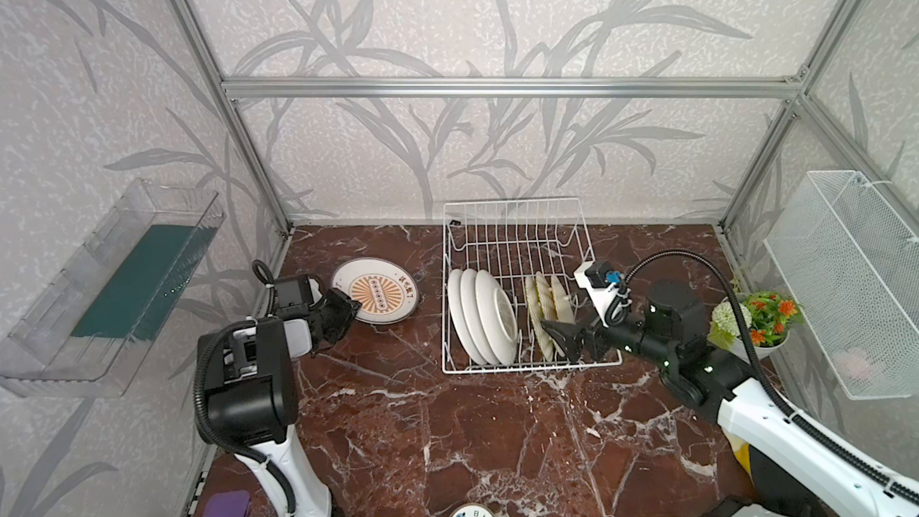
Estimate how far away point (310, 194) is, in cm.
120.6
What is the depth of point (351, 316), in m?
0.940
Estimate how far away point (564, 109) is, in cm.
103.6
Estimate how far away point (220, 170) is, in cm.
100.3
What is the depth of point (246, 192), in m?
1.107
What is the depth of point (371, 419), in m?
0.904
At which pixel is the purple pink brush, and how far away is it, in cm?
(227, 511), 79.9 cm
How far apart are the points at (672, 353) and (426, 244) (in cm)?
74.0
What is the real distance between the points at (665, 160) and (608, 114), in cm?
20.8
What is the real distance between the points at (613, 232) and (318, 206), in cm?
78.4
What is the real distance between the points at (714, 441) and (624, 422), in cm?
16.6
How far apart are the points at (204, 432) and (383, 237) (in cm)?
75.5
